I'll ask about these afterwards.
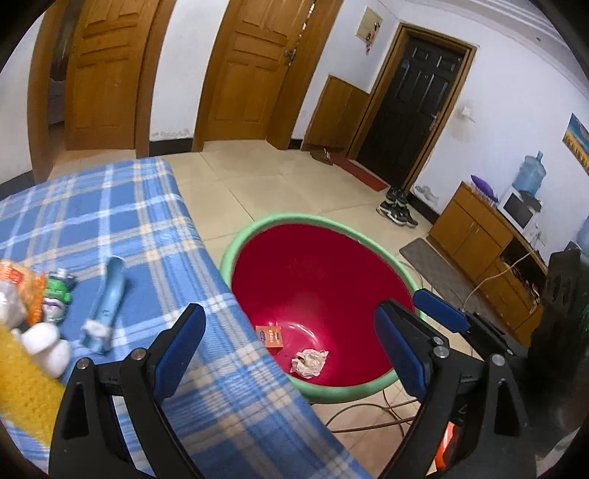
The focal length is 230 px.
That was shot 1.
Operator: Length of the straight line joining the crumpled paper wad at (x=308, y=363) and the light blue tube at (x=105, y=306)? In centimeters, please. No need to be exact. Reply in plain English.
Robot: Measured point to point, the crumpled paper wad at (x=308, y=363) and the light blue tube at (x=105, y=306) are 35cm apart.
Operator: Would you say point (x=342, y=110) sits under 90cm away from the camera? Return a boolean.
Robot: False
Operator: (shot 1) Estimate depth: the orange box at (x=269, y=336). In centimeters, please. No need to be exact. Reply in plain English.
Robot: From the lens, the orange box at (x=269, y=336) is about 38cm away.
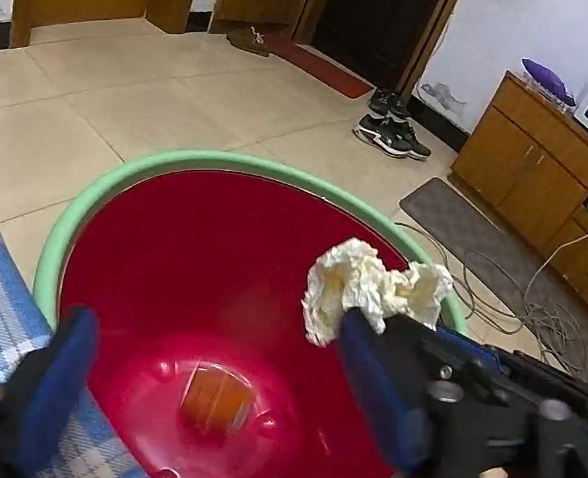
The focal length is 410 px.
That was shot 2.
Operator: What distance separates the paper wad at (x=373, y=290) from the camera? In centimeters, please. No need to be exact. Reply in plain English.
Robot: The camera depth at the paper wad at (x=373, y=290) is 16cm.
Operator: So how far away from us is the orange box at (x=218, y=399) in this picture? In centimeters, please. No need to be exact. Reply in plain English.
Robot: Seen from the camera, the orange box at (x=218, y=399) lies at a depth of 36cm.
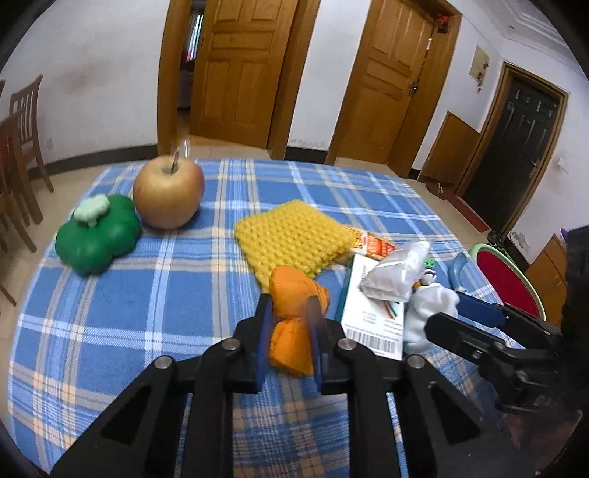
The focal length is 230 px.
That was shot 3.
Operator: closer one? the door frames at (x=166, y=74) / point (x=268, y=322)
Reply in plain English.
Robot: In the depth comparison of the door frames at (x=166, y=74) and point (x=268, y=322), the closer one is point (x=268, y=322).
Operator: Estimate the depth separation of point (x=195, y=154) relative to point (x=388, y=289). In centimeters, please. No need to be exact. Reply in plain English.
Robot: Along the optical axis, point (x=195, y=154) is offset behind point (x=388, y=289) by 141cm.
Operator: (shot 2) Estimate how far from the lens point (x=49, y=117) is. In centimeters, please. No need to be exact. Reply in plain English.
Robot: Relative to the camera, point (x=49, y=117) sits at a depth of 105cm.
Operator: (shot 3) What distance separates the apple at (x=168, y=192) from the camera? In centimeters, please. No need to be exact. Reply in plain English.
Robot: In camera coordinates, the apple at (x=168, y=192) has a depth of 16cm.
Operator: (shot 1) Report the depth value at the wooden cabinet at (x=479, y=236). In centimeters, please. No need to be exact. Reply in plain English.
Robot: Measured from the camera, the wooden cabinet at (x=479, y=236) is 124cm away.
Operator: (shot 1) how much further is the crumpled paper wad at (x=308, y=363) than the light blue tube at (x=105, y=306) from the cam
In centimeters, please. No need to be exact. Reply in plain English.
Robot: Along the optical axis, the crumpled paper wad at (x=308, y=363) is offset behind the light blue tube at (x=105, y=306) by 25cm.
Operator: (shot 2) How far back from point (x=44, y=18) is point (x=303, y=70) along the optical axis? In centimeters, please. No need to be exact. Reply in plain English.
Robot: Along the depth axis, point (x=303, y=70) lies beyond point (x=44, y=18) by 71cm.
